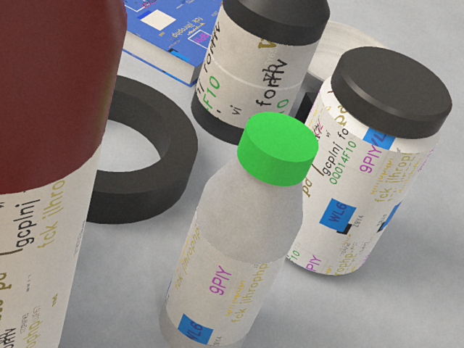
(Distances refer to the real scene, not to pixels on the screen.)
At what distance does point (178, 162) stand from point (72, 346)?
125 mm

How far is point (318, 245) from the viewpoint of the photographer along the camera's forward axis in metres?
0.39

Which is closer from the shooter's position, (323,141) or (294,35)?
(323,141)

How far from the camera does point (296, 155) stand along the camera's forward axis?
0.893 ft

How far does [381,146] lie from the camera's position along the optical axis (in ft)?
1.12

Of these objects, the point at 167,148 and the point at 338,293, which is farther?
the point at 167,148

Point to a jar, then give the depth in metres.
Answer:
[365,154], 0.346 metres

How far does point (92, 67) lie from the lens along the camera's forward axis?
0.572 ft

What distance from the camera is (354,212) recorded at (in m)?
0.37

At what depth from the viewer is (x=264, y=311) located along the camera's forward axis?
0.38m

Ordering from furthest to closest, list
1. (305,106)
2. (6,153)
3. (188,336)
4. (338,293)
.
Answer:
(305,106), (338,293), (188,336), (6,153)

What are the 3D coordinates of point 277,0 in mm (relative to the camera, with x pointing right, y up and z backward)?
(26, 101, -414)

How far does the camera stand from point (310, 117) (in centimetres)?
37.1

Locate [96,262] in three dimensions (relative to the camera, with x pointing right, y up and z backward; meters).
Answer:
(-0.071, -0.046, -0.369)

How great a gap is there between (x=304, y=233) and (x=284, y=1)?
0.14 metres

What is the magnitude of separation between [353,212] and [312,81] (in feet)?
0.59

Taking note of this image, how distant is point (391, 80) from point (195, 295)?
14.3 centimetres

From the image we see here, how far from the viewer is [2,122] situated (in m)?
0.17
